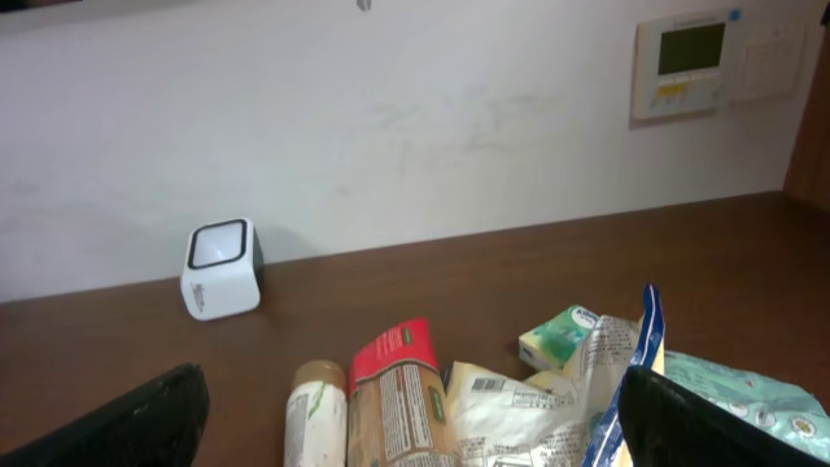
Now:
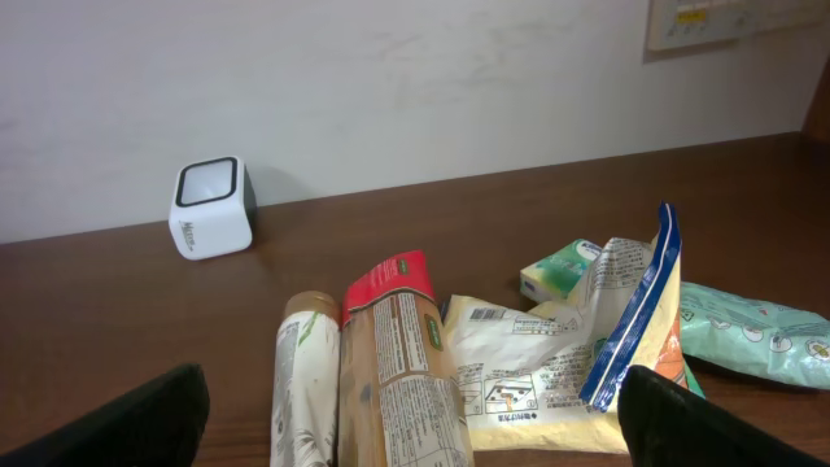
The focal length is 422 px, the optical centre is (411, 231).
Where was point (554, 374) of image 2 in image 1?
[552, 452]
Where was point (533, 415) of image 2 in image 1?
out of view
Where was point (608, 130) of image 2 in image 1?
[600, 190]
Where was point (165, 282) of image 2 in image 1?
[175, 343]
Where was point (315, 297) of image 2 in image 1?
[323, 366]
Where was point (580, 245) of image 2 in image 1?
[575, 312]
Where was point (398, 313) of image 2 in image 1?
[403, 386]
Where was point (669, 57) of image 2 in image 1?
[654, 125]
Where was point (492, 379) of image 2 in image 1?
[493, 455]
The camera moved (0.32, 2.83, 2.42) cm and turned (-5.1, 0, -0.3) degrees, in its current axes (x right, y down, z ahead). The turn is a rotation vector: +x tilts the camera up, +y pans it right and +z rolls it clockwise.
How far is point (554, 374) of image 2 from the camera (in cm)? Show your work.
Match in image 1: (552, 452)
Lens distortion: small
Without the rotation = (552, 452) rotated by (5.1, 0, 0.3) degrees = (545, 407)
Parallax in y = 407 - 374 = 33 px
Pixels from centre = 407 - 231 = 176 px
Depth = (focal length · move down - pixels from centre · move ahead) / parallax = (422 · 2.83 - 176 · 2.42) / 33 = (1194.26 - 425.92) / 33 = 768.34 / 33 = 23.3 cm
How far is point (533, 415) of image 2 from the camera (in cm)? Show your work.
Match in image 1: out of view, so can't triangulate
Depth ≈ 22.8 cm
